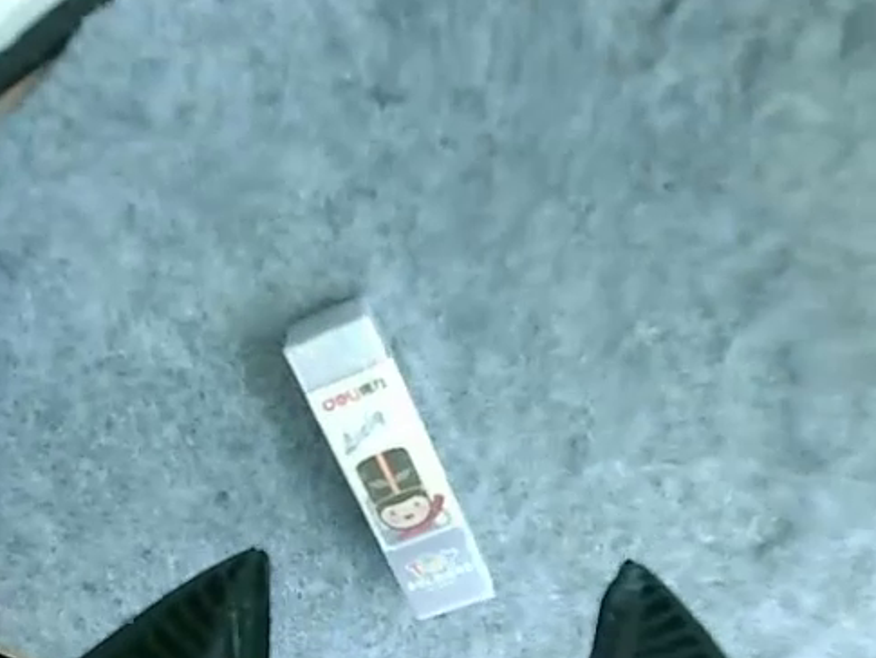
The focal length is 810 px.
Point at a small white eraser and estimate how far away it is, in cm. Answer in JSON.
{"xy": [336, 353], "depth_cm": 14.0}
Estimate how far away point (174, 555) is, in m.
0.168
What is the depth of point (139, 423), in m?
0.156
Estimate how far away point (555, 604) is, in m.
0.171
